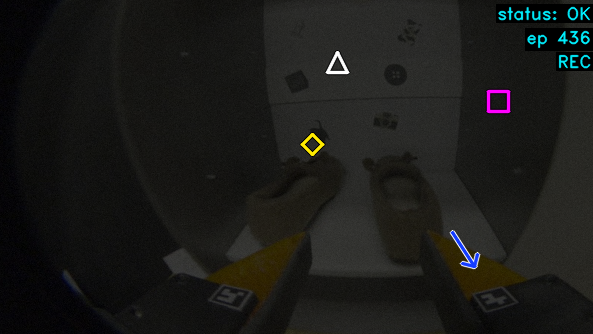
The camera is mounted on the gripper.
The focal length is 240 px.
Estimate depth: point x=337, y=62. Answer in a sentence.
The distance from the camera to point x=337, y=62 is 36.3 centimetres.

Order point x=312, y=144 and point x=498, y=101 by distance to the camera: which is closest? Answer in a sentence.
For point x=312, y=144 versus point x=498, y=101, closer to the camera is point x=498, y=101.

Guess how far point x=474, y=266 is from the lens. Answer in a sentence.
In camera coordinates, point x=474, y=266 has a depth of 8.2 centimetres.

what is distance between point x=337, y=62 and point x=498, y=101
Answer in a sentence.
The direct distance between point x=337, y=62 and point x=498, y=101 works out to 26.7 centimetres.

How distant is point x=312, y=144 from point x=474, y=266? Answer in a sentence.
From point x=474, y=266 to point x=312, y=144 it is 38.9 centimetres.

